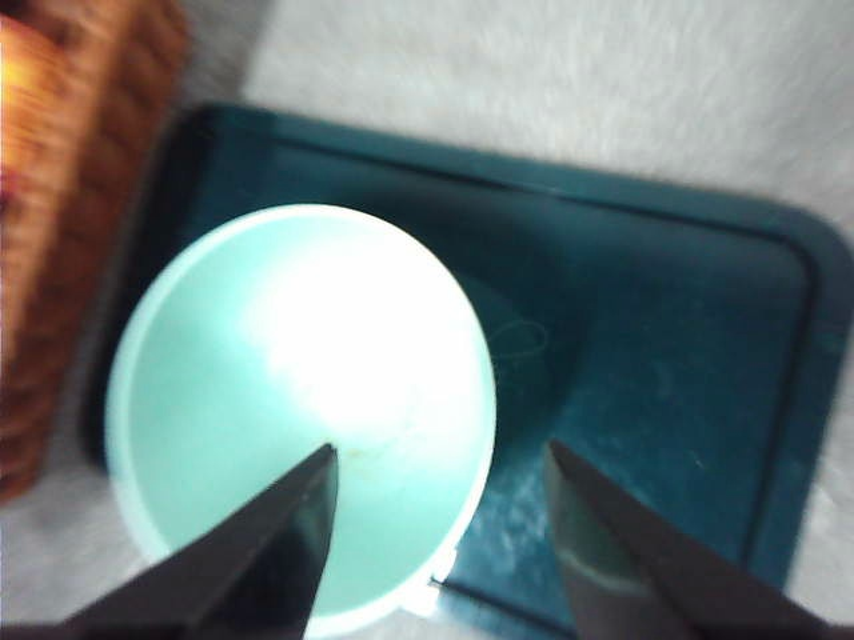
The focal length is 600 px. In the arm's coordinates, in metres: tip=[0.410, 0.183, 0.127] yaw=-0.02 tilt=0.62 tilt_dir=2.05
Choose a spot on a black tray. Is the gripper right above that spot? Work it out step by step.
Black tray: pixel (665, 323)
Spot straight below the gripper: (484, 453)
Error right in the image ≈ 0.048 m
Error up in the image ≈ 0.040 m
Image right, in the arm's axes = (cos(yaw), sin(yaw)) = (cos(-0.02), sin(-0.02)) = (1.000, -0.020)
Image up, in the arm's axes = (-sin(yaw), cos(yaw)) = (0.020, 1.000)
Move = error right × image right + error up × image up = 0.048 × (1.000, -0.020) + 0.040 × (0.020, 1.000) = (0.049, 0.039) m
New position = tip + move = (0.410, 0.183) + (0.049, 0.039) = (0.459, 0.222) m
Distance to move = √(0.049² + 0.039²) = 0.063 m
Lined up (within 0.02 m)? 0.063 ≥ 0.02, so no
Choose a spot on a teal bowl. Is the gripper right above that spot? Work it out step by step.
Teal bowl: pixel (303, 327)
Spot straight below the gripper: (484, 453)
Error right in the image ≈ -0.080 m
Error up in the image ≈ 0.041 m
Image right, in the arm's axes = (cos(yaw), sin(yaw)) = (cos(-0.02), sin(-0.02)) = (1.000, -0.020)
Image up, in the arm's axes = (-sin(yaw), cos(yaw)) = (0.020, 1.000)
Move = error right × image right + error up × image up = -0.080 × (1.000, -0.020) + 0.041 × (0.020, 1.000) = (-0.079, 0.043) m
New position = tip + move = (0.410, 0.183) + (-0.079, 0.043) = (0.331, 0.226) m
Distance to move = √((-0.079)² + 0.043²) = 0.090 m
Lined up (within 0.02 m)? 0.090 ≥ 0.02, so no
